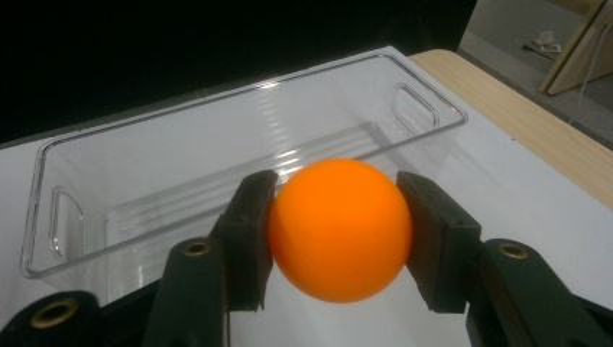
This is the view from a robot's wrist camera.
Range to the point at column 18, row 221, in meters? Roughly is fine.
approximately 0.24 m
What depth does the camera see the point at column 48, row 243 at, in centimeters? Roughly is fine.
approximately 16 cm
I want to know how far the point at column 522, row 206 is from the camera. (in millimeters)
approximately 246 mm
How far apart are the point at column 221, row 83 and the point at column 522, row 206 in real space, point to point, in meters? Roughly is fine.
approximately 1.11 m
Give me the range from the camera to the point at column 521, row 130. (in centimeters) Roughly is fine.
approximately 33 cm
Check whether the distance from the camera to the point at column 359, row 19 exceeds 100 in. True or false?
false
